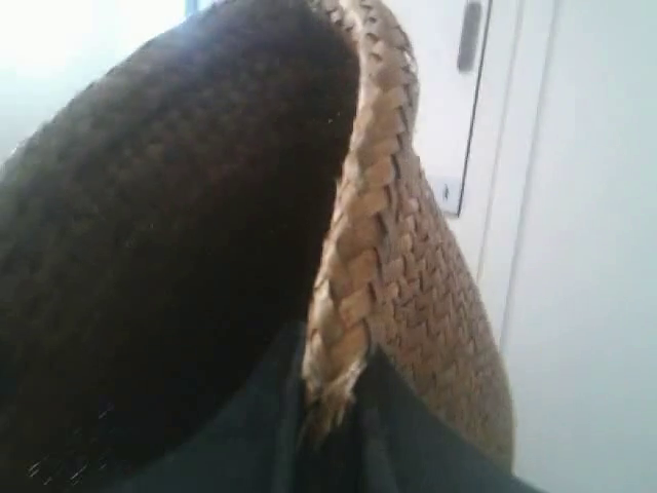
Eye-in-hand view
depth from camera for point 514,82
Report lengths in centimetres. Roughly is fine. 99 centimetres
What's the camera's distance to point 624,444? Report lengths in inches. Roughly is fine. 40 inches
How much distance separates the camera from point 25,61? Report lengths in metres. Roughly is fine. 1.39 metres
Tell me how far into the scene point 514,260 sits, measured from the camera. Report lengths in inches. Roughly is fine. 42 inches
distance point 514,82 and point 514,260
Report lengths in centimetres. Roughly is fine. 36 centimetres
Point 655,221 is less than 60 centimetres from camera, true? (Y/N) N
